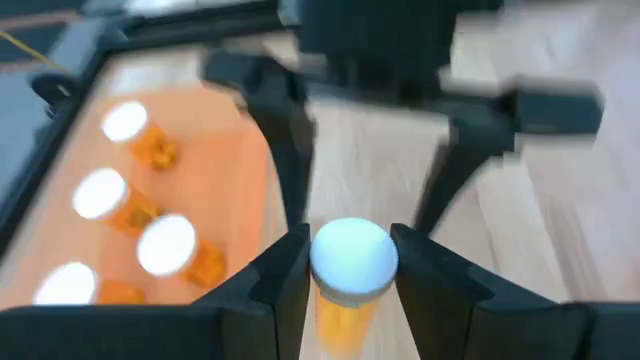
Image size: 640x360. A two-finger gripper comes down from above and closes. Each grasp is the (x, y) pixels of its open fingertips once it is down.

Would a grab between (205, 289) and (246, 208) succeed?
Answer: No

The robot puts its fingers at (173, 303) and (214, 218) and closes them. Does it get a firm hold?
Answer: Yes

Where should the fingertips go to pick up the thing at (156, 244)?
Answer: [[162, 294], [210, 221]]

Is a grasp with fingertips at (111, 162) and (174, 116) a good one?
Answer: Yes

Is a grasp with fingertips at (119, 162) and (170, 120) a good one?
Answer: Yes

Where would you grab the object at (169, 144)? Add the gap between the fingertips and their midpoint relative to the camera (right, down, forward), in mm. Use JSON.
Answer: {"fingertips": [[118, 160], [167, 118]], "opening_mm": 66, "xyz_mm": [-188, -46, 337]}

